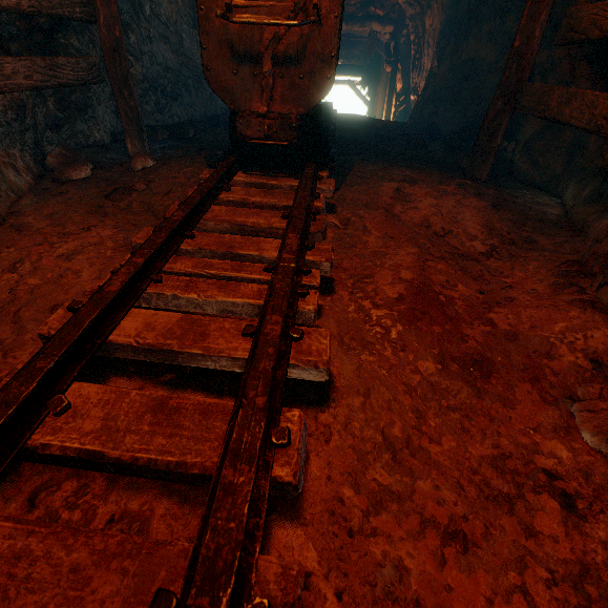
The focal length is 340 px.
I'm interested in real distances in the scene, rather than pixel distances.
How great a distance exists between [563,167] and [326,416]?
4.36m

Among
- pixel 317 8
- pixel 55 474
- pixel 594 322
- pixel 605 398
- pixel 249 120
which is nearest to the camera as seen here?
pixel 55 474

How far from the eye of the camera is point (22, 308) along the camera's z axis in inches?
67.9

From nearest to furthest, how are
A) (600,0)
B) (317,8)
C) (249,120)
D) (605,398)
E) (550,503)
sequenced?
(550,503) < (605,398) < (317,8) < (249,120) < (600,0)

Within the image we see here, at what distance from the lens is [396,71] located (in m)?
10.5

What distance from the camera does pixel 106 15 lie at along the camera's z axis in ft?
11.0

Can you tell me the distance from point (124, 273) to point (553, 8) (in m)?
5.20

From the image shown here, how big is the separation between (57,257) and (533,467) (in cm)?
269

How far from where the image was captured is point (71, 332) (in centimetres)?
119

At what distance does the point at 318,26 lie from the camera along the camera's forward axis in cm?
226

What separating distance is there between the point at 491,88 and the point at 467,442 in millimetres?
5953

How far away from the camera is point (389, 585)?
0.92 meters

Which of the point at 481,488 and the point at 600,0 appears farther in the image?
the point at 600,0

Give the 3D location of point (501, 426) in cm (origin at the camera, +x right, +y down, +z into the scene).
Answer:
(79, 49, 139)

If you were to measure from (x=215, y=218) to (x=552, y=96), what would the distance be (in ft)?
9.87

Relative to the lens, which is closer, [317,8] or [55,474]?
[55,474]

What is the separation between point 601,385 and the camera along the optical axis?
142 centimetres

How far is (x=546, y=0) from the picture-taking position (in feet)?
9.89

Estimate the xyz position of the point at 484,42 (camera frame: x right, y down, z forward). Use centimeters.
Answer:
(289, -420, 543)

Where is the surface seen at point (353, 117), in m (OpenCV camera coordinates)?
(1.03, -3.95, 7.06)

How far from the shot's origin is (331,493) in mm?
1097

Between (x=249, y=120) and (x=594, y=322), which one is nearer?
(x=594, y=322)

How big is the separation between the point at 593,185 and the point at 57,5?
16.7 ft
